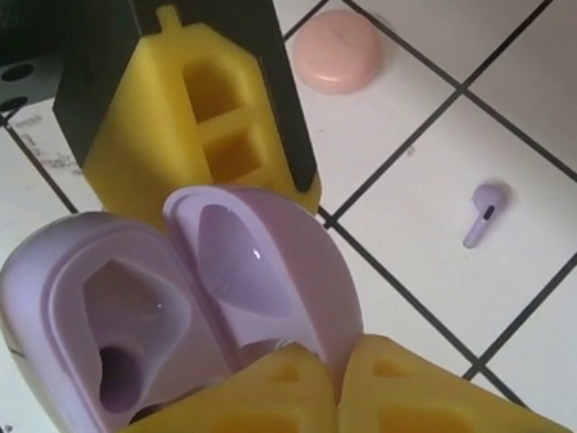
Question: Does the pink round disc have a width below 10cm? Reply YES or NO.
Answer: YES

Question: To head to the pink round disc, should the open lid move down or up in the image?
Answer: up

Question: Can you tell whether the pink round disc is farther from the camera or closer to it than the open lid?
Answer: farther

